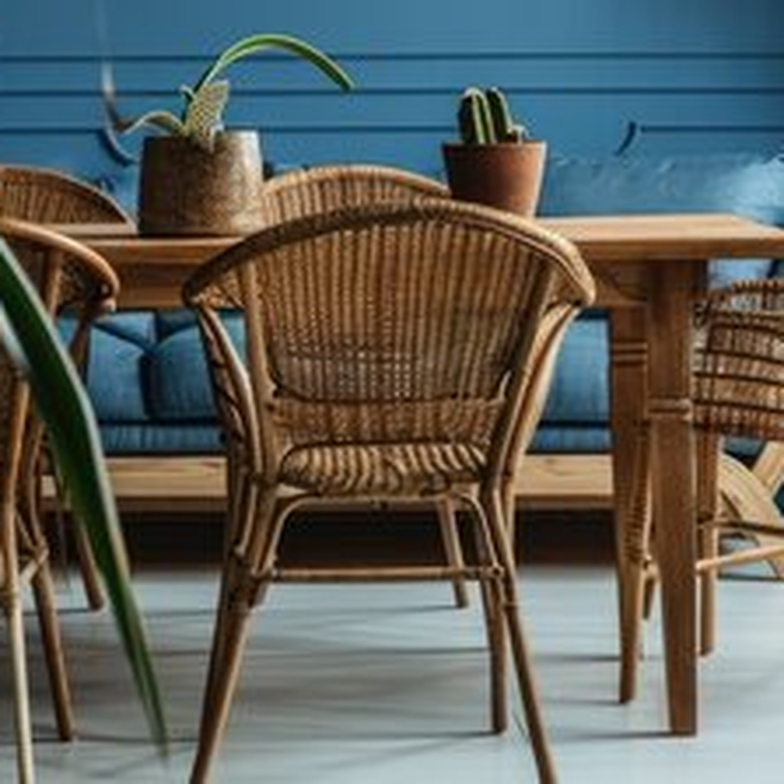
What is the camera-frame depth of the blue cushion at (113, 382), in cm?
549.6
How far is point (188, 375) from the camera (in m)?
5.477
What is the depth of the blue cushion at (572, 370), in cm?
546.1
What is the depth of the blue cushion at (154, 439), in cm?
550.8
